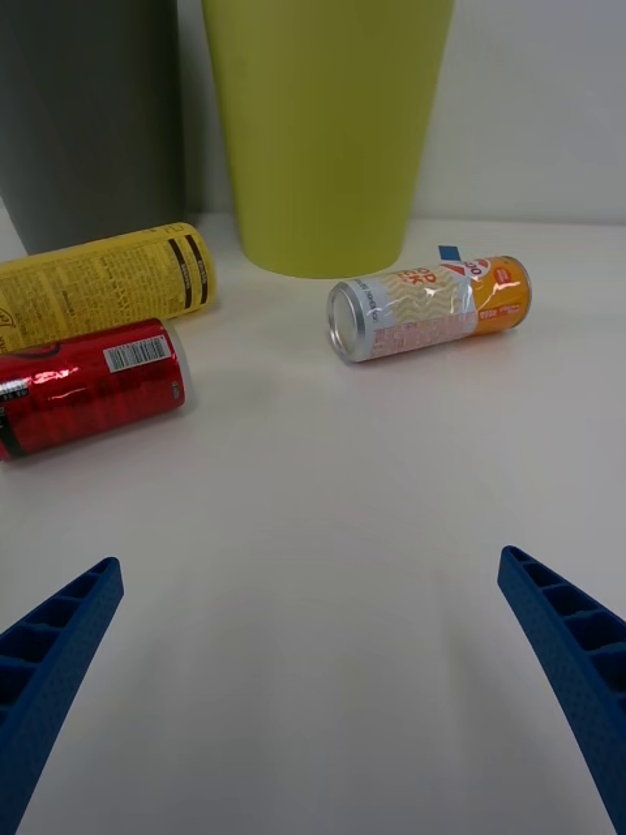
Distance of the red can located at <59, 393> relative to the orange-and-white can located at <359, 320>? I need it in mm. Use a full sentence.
In the real scene, the orange-and-white can located at <359, 320> and the red can located at <59, 393> are separated by 172 millimeters, point to point.
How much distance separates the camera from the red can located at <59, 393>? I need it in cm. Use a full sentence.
The depth of the red can located at <59, 393> is 24.9 centimeters.
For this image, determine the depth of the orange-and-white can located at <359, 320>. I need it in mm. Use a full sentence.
The range from the camera to the orange-and-white can located at <359, 320> is 312 millimeters.
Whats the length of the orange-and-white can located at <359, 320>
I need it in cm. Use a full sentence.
Based on the photo, the length of the orange-and-white can located at <359, 320> is estimated at 13.9 centimeters.
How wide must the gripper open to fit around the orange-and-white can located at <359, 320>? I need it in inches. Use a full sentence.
The width of the orange-and-white can located at <359, 320> is 2.0 inches.
